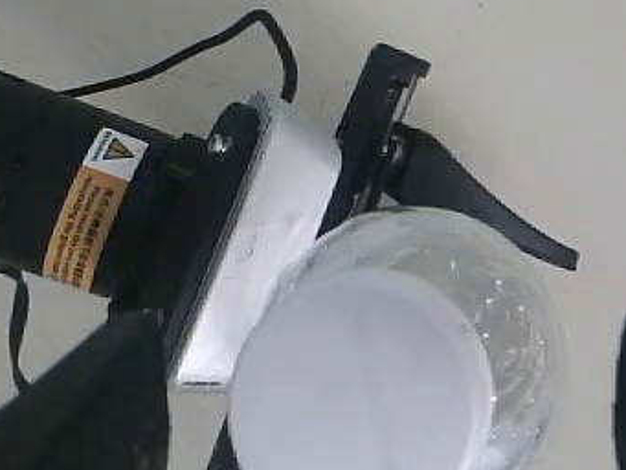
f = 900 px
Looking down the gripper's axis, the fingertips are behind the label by six inches.
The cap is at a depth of five inches.
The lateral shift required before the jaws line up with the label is three inches to the left.
